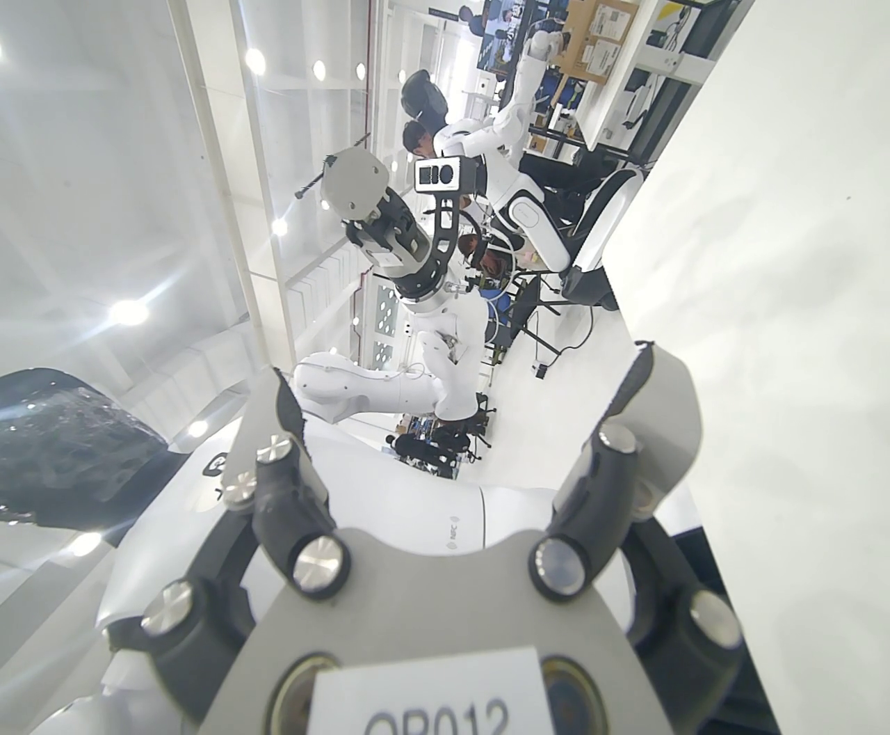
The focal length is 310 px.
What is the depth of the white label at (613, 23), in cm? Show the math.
Real size ~ 10.5 cm
Opposite edges: (594, 18), (626, 28)
Apparent size = sqrt((626 - 594)**2 + (28 - 18)**2) = 34 px
Distance = focal length * real size / apparent size = 310 * 10.5 / 34 = 95.7 cm
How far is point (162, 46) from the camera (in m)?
2.323
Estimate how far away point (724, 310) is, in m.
0.273
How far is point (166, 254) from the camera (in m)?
2.816
